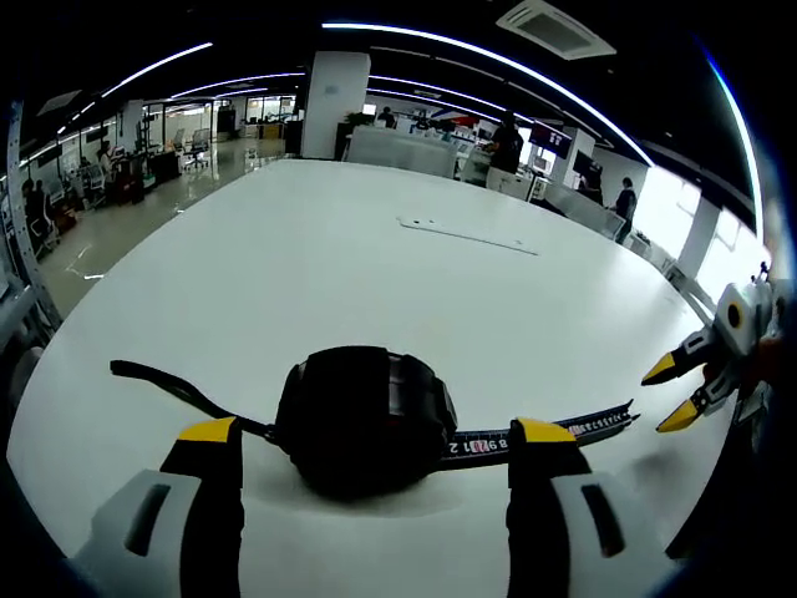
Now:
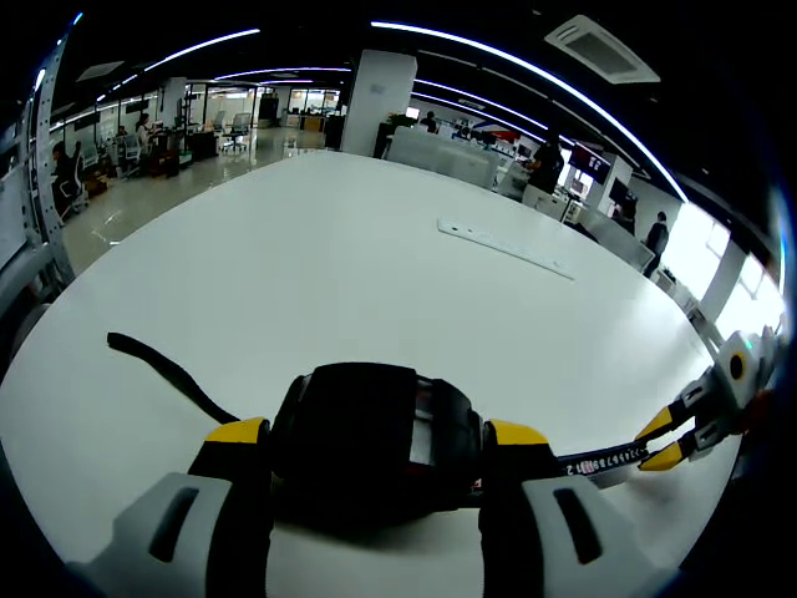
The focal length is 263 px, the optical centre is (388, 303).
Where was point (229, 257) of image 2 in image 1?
[211, 274]
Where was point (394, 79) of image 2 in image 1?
[348, 78]
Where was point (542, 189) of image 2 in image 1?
[505, 170]
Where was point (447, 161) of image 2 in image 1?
[407, 154]
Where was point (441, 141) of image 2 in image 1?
[399, 135]
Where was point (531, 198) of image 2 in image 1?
[494, 180]
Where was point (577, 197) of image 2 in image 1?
[541, 173]
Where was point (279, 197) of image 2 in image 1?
[249, 211]
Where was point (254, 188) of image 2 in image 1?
[224, 205]
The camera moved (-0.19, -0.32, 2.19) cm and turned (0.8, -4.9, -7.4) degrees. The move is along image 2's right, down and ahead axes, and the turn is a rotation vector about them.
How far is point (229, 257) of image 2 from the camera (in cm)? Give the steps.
Same point in image 1: (211, 274)
Lens distortion: too large to triangulate
Estimated depth ≈ 24.7 cm
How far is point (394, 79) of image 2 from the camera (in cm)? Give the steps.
Same point in image 1: (348, 78)
Lens distortion: too large to triangulate
Estimated depth ≈ 370.0 cm
